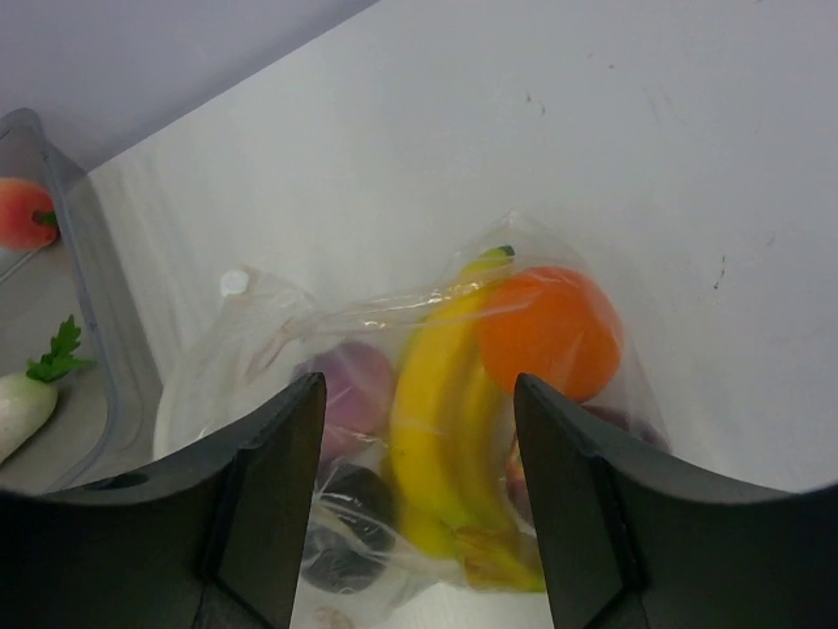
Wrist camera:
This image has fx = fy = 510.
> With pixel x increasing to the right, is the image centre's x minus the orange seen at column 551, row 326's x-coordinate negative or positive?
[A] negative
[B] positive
A
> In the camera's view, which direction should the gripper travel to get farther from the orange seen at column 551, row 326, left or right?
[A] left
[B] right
A
